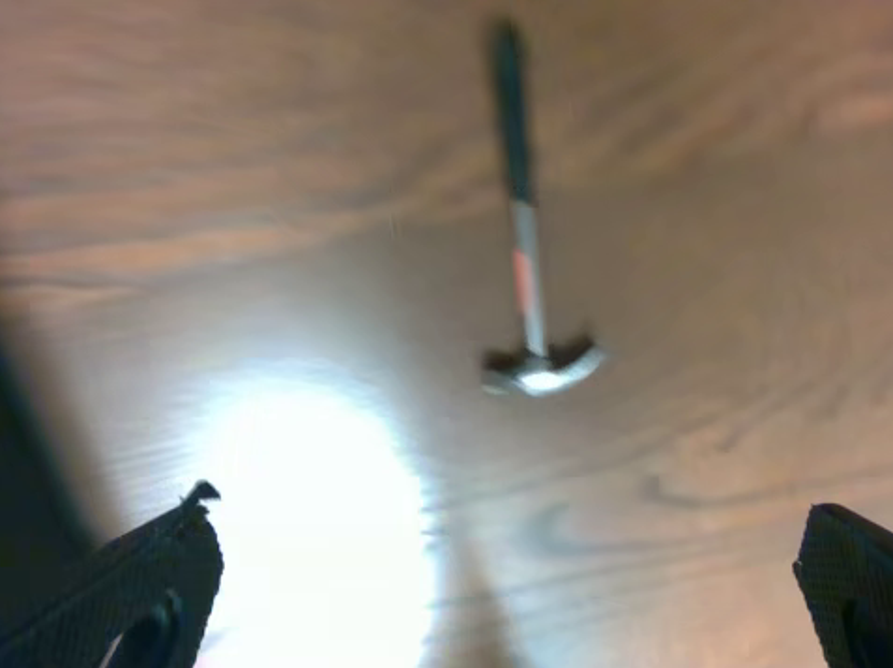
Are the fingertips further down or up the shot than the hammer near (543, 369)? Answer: down
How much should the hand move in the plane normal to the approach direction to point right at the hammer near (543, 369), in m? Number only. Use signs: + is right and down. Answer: (0.020, 0.084)
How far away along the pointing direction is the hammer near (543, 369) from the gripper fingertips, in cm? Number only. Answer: 22.0
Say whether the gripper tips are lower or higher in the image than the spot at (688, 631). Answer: higher
